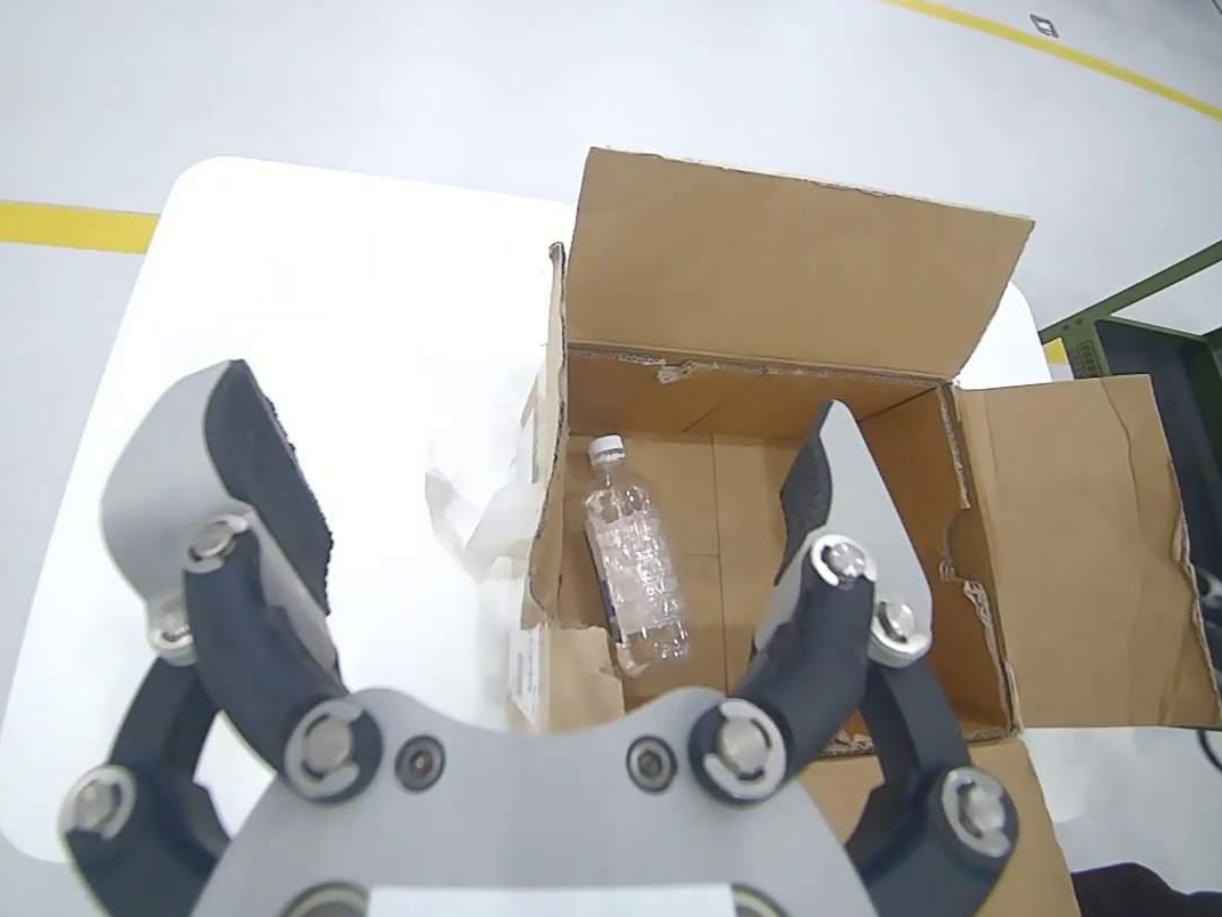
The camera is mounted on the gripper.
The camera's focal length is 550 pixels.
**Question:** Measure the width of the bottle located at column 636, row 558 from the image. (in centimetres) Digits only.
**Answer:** 6.2

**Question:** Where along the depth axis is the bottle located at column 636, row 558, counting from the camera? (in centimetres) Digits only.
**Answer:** 41.8

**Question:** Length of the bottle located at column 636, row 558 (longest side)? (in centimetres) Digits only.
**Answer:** 17.5

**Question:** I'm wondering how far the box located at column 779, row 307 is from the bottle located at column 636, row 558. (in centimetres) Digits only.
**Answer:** 21.2

